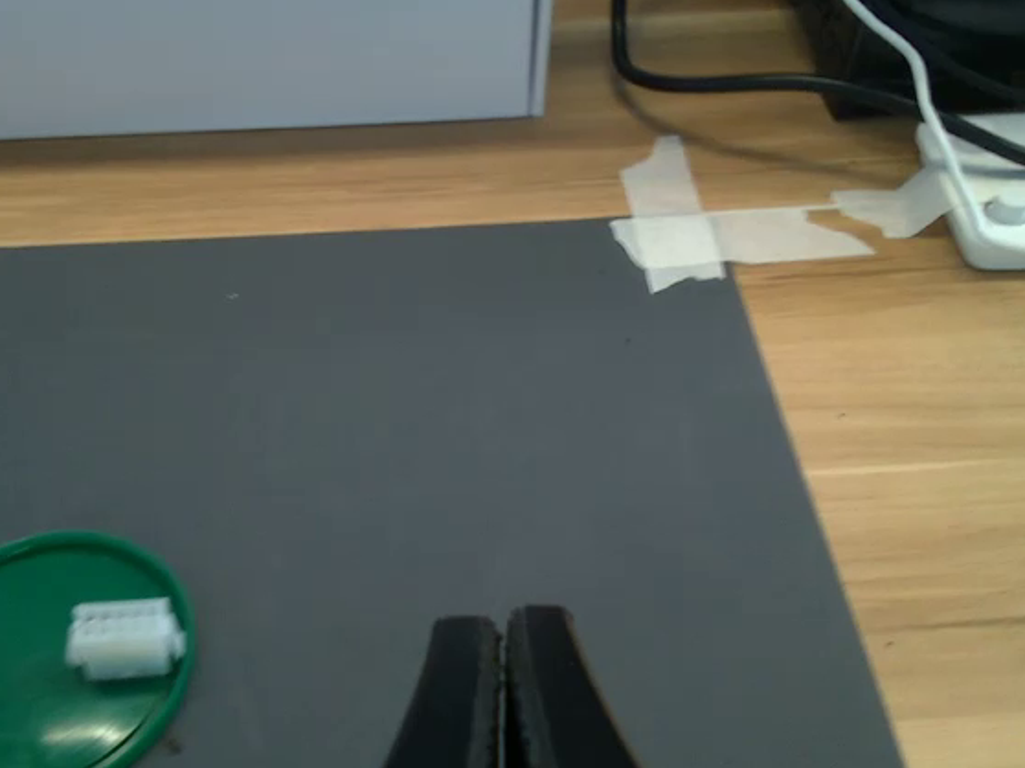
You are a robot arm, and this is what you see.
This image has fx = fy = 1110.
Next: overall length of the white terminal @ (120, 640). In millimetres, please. I'd guess 33 mm.
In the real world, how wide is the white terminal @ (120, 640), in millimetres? Close to 22 mm.
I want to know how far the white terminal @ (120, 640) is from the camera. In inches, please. The depth is 12.7 in.
